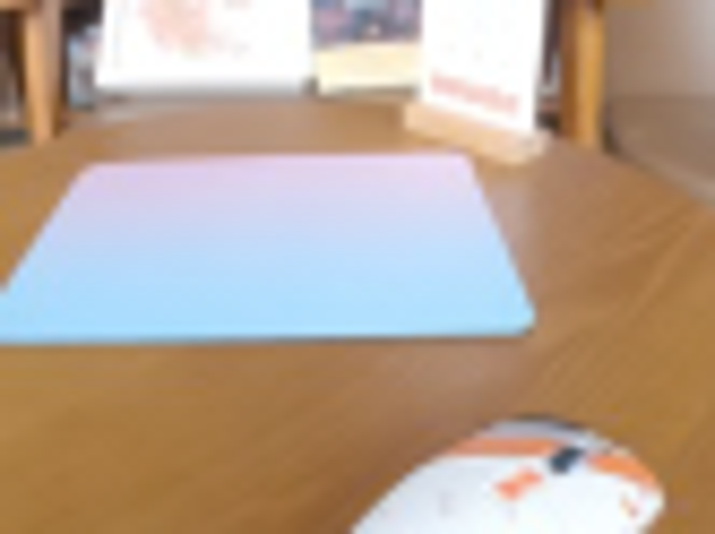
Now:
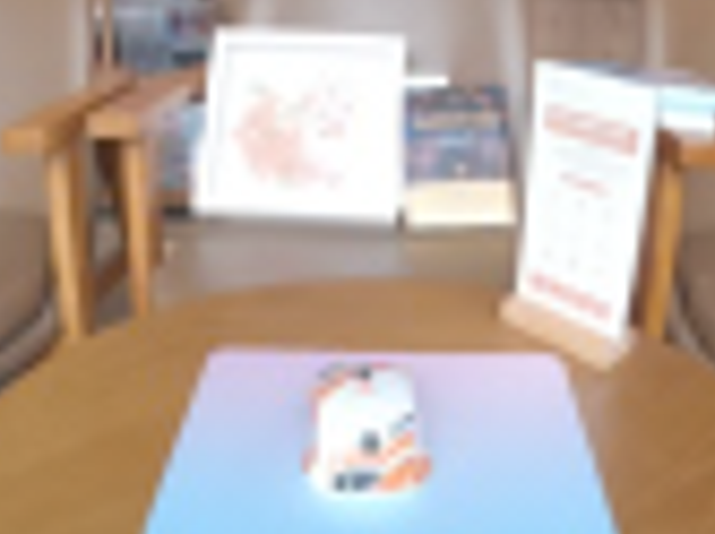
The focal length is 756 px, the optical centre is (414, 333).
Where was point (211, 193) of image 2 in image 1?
[115, 68]
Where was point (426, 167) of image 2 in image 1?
[336, 31]
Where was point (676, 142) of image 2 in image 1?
out of view
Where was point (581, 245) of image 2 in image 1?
[484, 35]
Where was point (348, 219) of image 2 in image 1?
[256, 85]
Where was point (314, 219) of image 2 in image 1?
[221, 88]
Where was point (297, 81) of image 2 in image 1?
out of view
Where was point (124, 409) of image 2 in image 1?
out of view
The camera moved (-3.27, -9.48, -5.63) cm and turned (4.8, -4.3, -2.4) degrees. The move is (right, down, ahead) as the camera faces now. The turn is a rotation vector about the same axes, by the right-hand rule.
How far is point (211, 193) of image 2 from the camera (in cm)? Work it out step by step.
Same point in image 1: (115, 68)
Lens distortion: too large to triangulate
Depth: about 103.5 cm
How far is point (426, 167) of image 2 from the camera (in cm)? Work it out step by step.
Same point in image 1: (336, 31)
Lens distortion: too large to triangulate
Depth: about 105.0 cm
